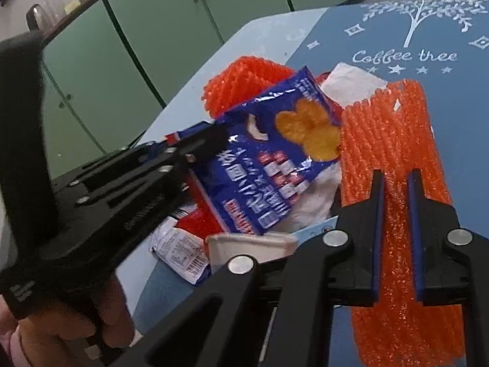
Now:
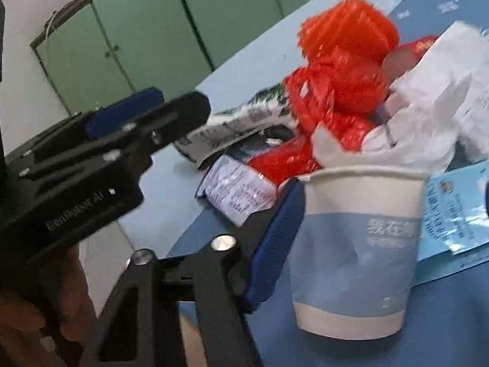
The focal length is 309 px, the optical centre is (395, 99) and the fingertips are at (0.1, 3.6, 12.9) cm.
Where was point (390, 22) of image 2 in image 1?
[286, 68]
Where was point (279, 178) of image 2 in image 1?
[201, 235]
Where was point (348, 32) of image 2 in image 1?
[240, 91]
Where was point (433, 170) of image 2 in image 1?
[313, 220]
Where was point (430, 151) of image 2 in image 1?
[308, 205]
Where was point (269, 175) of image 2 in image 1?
[195, 232]
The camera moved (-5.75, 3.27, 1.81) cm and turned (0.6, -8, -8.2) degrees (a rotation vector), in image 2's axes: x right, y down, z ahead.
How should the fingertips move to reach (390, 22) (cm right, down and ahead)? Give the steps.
Match in image 1: (286, 68)
Lens distortion: too large to triangulate
Estimated depth ≈ 26.9 cm
Right of the camera = (x - centre x) · depth / focal length = (390 - 395) · 26.9 / 309 = -0.4 cm
Down from the camera = (y - centre y) · depth / focal length = (22 - 99) · 26.9 / 309 = -6.7 cm
From the fingertips = (right, down, depth) - fingertips = (-0.4, -6.7, 26.9) - (0.1, 3.6, 12.9) = (-0.5, -10.3, 14.0) cm
Between the fingers? no
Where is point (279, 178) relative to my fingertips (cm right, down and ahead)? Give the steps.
Match in image 1: (201, 235)
Lens distortion: too large to triangulate
Estimated depth ≈ 18.2 cm
Right of the camera ≈ -7.3 cm
Down from the camera ≈ 5.0 cm
From the fingertips = (right, down, depth) - fingertips = (-7.3, 5.0, 18.2) - (0.1, 3.6, 12.9) = (-7.4, 1.4, 5.3) cm
Between the fingers? no
